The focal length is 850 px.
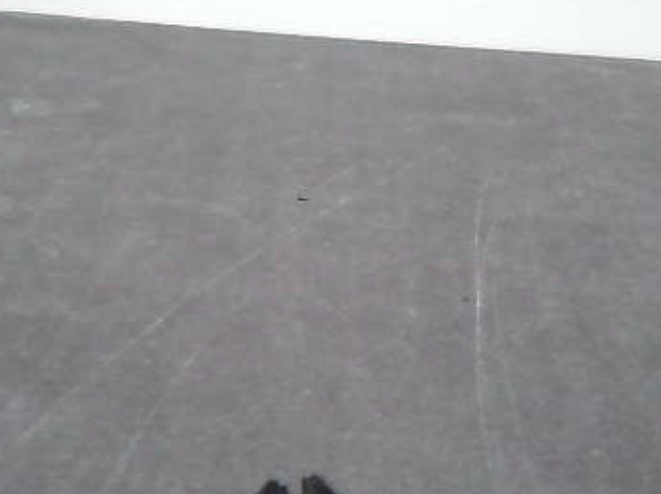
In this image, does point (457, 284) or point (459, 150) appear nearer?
point (457, 284)

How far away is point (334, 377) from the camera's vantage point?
327mm

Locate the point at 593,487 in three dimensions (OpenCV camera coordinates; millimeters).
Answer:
(89, 82, 291)

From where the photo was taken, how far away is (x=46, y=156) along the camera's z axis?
0.47m

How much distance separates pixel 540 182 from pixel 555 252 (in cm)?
8.1

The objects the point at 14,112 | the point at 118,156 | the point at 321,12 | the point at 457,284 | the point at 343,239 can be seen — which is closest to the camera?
the point at 457,284

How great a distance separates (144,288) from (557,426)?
0.585 feet

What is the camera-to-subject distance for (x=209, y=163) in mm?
481

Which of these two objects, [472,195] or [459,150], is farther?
[459,150]

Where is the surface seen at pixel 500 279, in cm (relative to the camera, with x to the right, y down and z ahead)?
(8.0, 1.5, 40.5)

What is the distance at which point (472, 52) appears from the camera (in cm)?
71.0

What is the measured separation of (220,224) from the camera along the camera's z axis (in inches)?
16.66

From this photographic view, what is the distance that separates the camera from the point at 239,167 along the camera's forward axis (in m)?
0.48

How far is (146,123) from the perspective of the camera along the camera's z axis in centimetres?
52.1

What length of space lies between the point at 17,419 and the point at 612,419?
0.711 feet

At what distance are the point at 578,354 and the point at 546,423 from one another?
0.05m

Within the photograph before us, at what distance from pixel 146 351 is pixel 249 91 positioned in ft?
0.97

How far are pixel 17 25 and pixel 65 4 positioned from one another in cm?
4.2

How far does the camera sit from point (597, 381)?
34.4 cm

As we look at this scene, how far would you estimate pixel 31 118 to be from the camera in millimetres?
509

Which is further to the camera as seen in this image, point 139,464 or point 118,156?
point 118,156

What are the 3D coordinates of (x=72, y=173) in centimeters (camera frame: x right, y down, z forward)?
(-13.7, -3.9, 45.4)

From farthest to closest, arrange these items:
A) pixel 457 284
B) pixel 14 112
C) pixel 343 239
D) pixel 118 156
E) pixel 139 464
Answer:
pixel 14 112 > pixel 118 156 > pixel 343 239 > pixel 457 284 > pixel 139 464
